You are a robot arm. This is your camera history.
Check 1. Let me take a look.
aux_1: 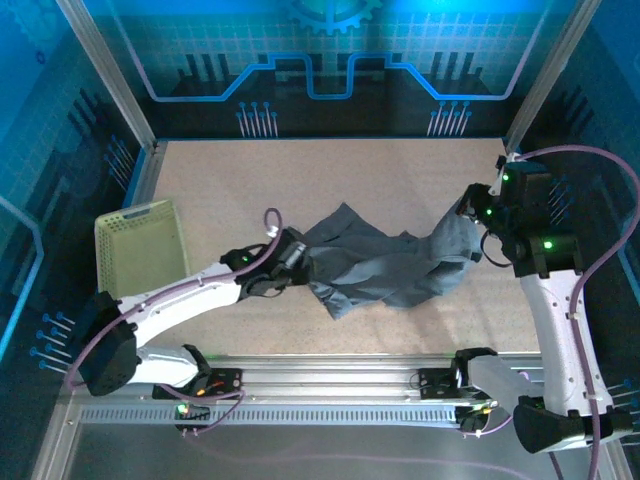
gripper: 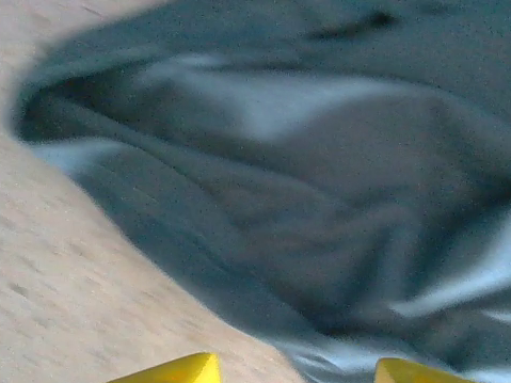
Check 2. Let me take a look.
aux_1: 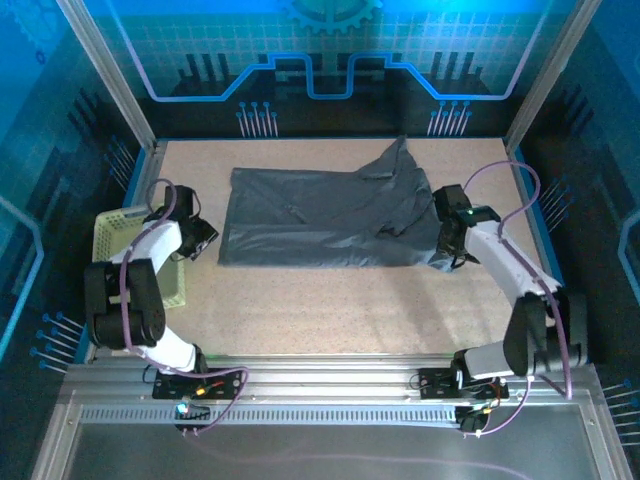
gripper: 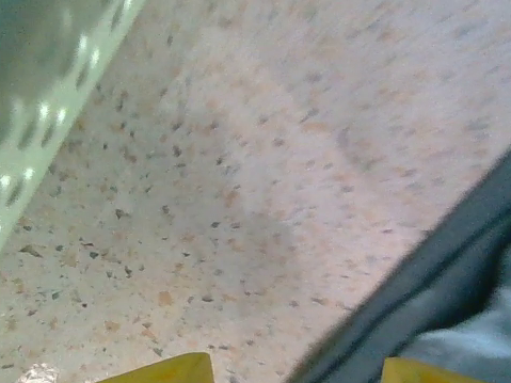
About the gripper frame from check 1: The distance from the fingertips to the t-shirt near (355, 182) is 12.8 centimetres.
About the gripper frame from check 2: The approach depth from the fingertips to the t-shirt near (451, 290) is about 5.9 centimetres.
